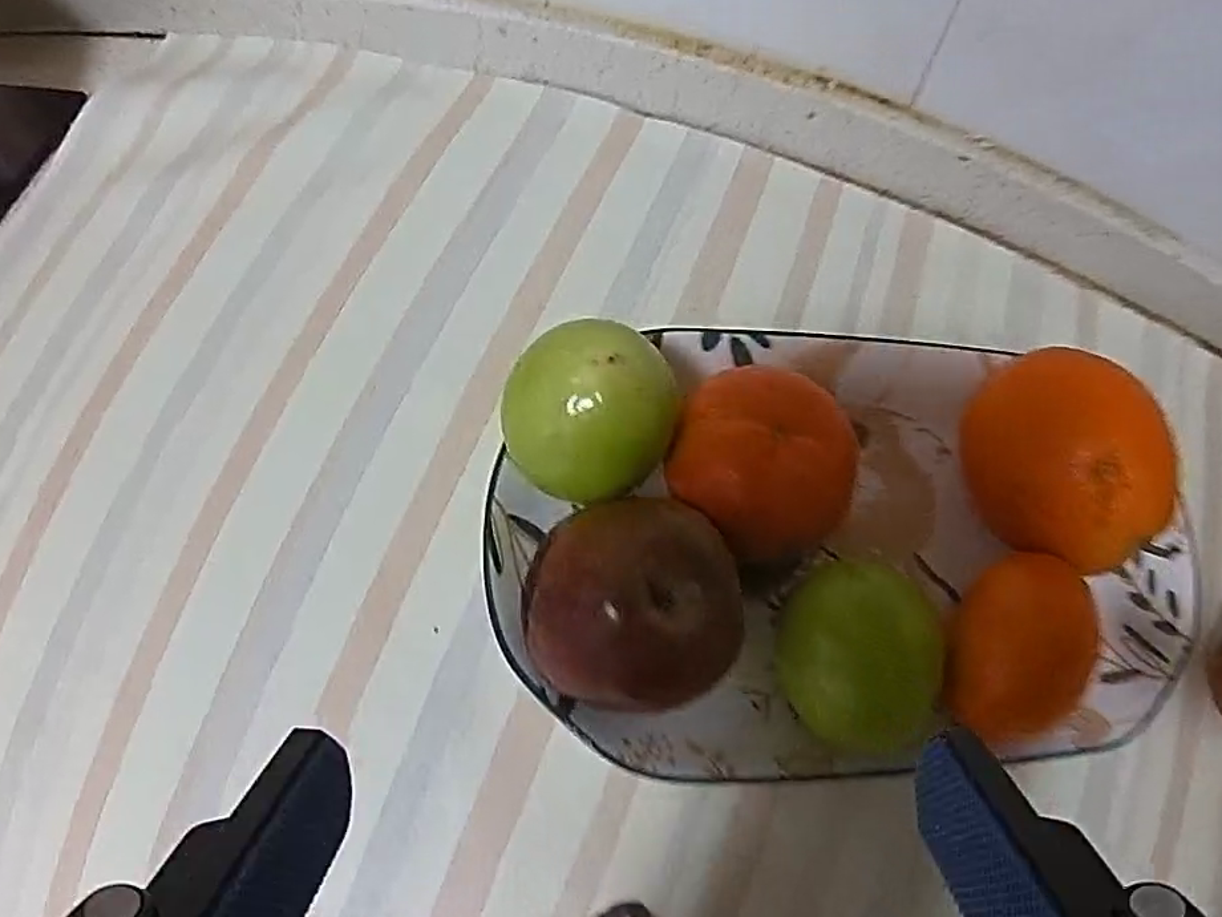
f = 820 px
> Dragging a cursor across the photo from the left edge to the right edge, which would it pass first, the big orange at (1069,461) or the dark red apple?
The dark red apple.
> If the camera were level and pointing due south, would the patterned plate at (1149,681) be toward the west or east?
West.
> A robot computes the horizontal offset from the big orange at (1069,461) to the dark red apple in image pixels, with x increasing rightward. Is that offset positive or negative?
Negative.
